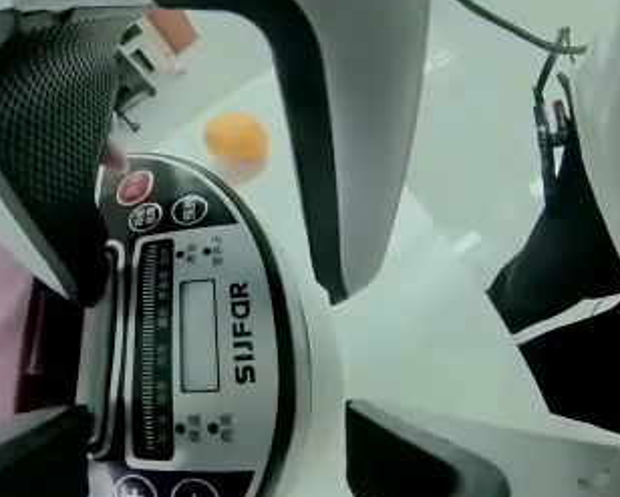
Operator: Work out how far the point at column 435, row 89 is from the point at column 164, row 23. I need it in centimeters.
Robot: 202.7 cm
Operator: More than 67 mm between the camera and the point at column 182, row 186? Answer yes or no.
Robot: yes
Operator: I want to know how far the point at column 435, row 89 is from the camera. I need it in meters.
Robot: 1.348 m
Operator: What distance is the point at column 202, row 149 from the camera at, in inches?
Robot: 17.1 in
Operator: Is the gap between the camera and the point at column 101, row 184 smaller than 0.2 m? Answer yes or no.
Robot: yes
